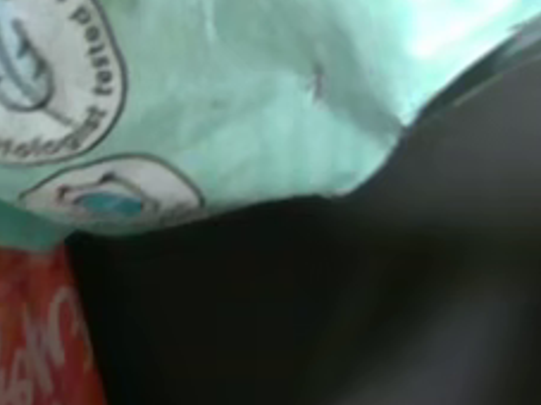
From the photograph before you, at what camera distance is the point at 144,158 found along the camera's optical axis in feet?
0.200

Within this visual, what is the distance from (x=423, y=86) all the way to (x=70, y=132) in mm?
28

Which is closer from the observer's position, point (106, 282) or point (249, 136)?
point (249, 136)

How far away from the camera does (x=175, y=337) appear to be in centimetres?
11.8

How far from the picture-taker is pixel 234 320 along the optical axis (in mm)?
117

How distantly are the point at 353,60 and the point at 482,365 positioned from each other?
0.068 meters

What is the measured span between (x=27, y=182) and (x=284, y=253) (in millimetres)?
56

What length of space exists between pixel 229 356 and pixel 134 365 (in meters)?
0.015

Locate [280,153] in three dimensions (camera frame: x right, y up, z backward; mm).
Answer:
(0, 4, -63)

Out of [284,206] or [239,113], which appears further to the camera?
[284,206]

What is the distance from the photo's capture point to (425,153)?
0.361 ft

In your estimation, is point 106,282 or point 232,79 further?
point 106,282

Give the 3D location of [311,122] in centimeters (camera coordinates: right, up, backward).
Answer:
(0.3, 0.6, -6.2)

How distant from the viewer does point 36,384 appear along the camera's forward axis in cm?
9.0

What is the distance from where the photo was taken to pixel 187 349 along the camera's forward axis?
11.8cm

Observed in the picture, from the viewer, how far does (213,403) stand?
0.119 meters

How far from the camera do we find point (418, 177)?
4.36 inches

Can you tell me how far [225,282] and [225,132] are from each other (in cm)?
5.7

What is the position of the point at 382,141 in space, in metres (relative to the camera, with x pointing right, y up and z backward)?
(0.009, 0.005, -0.064)

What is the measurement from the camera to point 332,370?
0.117 meters
